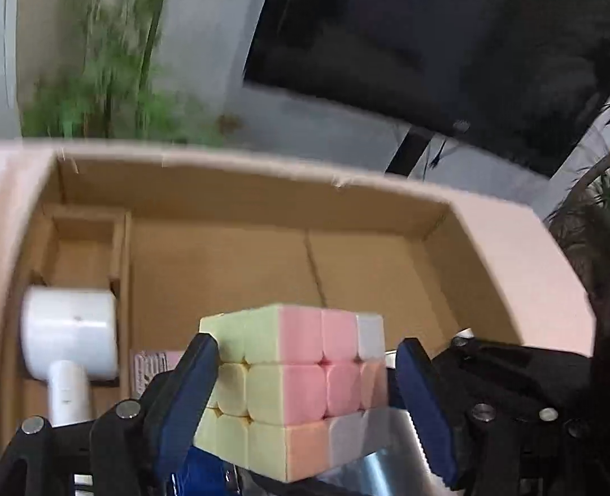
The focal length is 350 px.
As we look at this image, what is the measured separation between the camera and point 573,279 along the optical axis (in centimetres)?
62.8

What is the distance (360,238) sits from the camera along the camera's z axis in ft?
1.426

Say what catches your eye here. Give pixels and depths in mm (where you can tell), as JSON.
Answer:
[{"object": "pastel puzzle cube", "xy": [299, 383], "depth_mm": 97}, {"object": "silver cylinder", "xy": [384, 457]}, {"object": "open cardboard box", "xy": [248, 171], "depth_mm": 339}]

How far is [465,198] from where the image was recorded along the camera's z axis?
652mm

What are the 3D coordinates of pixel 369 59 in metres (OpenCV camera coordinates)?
(0.137, -0.402, 0.653)

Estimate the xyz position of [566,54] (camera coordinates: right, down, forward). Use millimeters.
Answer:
(724, -533, 640)

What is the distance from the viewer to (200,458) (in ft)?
0.505

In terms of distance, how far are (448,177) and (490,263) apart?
0.738 meters

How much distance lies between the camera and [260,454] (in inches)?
3.63

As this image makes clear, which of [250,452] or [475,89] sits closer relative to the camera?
[250,452]

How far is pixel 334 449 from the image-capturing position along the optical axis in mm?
95

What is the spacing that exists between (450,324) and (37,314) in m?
0.420

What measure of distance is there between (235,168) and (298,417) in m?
0.281

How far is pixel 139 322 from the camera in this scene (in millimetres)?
274

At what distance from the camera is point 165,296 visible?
11.83 inches

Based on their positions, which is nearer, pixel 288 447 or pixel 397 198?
pixel 288 447

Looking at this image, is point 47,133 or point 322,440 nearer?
point 322,440

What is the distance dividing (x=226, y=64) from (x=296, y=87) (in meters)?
0.309
